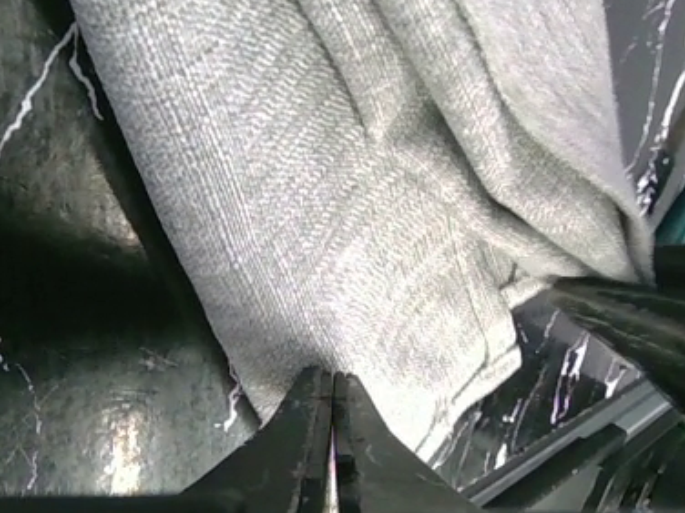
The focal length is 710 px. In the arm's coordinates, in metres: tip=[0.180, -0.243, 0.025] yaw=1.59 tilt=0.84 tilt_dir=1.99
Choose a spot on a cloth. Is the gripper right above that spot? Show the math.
Cloth: at (348, 50)
Going straight down, the gripper lands at: (278, 352)
Error right in the image ≈ 0.007 m
Error up in the image ≈ 0.067 m
Image right, in the arm's axes = (cos(yaw), sin(yaw)) = (cos(1.59), sin(1.59)) = (-0.019, 1.000)
Image up, in the arm's axes = (-sin(yaw), cos(yaw)) = (-1.000, -0.019)
Move = error right * image right + error up * image up = 0.007 * (-0.019, 1.000) + 0.067 * (-1.000, -0.019) = (-0.067, 0.006) m
Target = tip + move = (0.180, -0.243) + (-0.067, 0.006) = (0.113, -0.237) m
Length of the move = sqrt((-0.067)^2 + 0.006^2) = 0.067 m
Lined up (within 0.02 m)? 0.067 >= 0.02, so no
